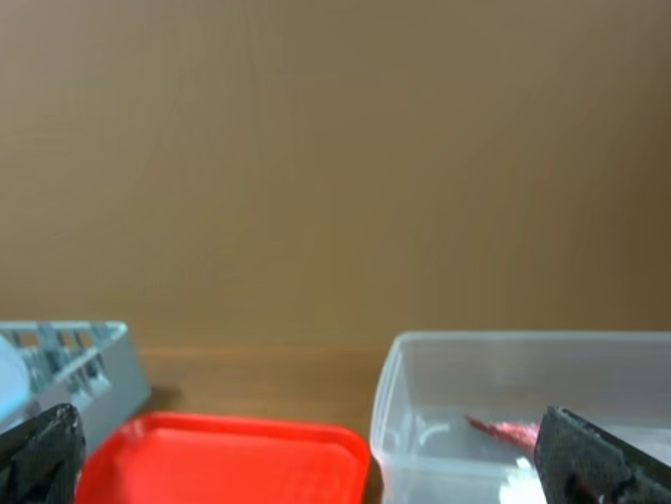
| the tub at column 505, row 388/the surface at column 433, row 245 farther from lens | The surface at column 433, row 245 |
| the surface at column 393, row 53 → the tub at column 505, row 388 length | 393 millimeters |
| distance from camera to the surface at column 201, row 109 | 625 millimeters |
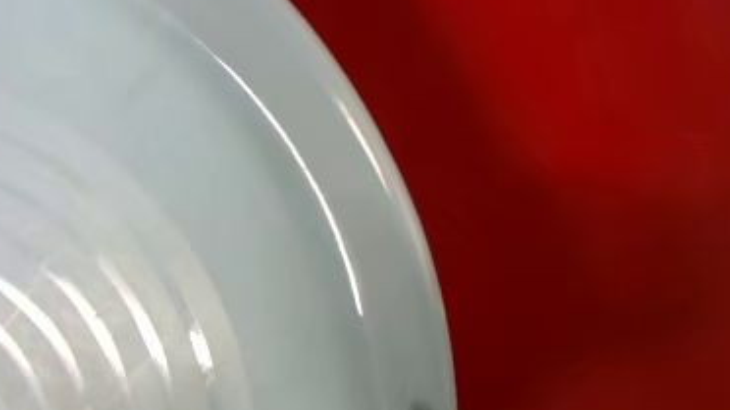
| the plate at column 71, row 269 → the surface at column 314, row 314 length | 39 millimeters |
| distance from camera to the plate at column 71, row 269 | 104 millimeters |
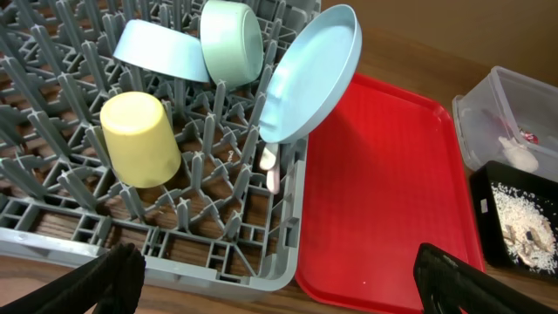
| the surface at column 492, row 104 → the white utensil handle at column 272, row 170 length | 443 millimeters |
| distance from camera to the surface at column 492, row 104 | 512 millimeters |
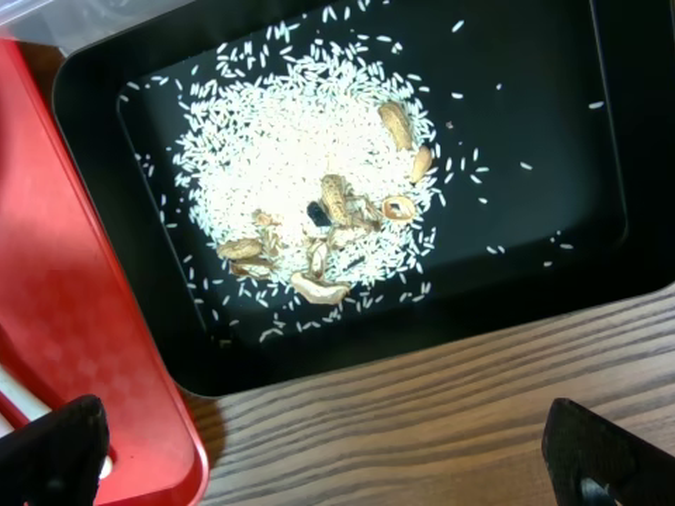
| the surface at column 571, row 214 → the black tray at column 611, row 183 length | 24 millimeters |
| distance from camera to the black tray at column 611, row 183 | 240 millimeters |
